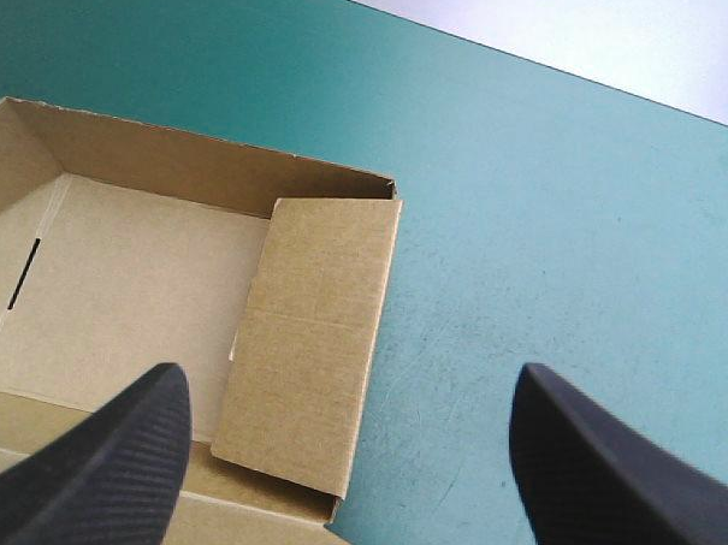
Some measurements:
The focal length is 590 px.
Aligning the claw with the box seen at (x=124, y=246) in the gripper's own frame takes 176 mm to the left and 94 mm down.
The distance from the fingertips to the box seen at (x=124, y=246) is 398 mm.
